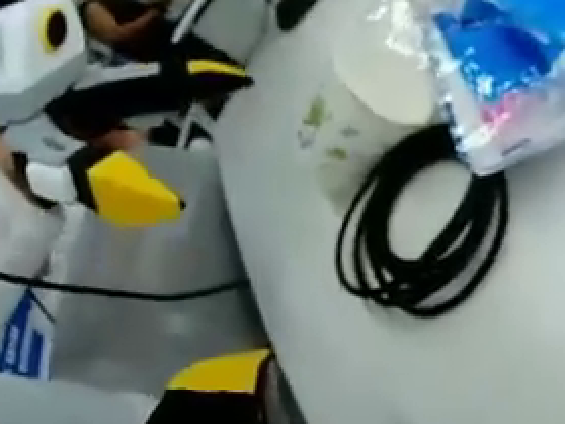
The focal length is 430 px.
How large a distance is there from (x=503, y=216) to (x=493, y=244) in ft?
0.046

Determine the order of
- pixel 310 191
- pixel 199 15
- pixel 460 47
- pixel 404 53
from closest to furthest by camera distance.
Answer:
pixel 460 47 → pixel 404 53 → pixel 310 191 → pixel 199 15

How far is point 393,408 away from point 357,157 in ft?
0.469

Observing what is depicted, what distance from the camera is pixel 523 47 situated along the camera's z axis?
17.0cm

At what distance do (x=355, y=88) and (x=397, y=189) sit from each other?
2.76 inches

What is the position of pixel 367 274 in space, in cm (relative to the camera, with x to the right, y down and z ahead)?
(4.9, 3.7, 24.8)

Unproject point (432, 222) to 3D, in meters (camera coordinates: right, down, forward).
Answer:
(0.081, 0.006, 0.224)

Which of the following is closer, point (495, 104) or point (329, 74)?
point (495, 104)

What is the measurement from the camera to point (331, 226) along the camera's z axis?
305 mm

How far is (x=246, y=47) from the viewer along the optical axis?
70.1 cm

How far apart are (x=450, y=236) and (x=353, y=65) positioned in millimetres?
108

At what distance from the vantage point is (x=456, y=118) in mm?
188

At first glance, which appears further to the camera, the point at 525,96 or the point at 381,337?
the point at 381,337

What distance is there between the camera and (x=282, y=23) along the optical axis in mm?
602

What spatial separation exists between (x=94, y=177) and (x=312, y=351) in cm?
17.2

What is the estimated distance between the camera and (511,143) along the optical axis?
149 mm

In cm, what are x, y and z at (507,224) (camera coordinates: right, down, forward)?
(10.2, 0.7, 17.7)

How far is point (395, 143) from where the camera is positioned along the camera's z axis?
23.7 centimetres

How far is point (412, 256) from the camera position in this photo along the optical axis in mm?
227

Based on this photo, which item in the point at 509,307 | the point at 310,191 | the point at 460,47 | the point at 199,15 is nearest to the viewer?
the point at 509,307

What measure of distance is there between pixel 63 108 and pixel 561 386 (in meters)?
0.314

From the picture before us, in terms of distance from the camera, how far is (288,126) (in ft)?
1.447

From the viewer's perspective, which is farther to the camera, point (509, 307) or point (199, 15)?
point (199, 15)
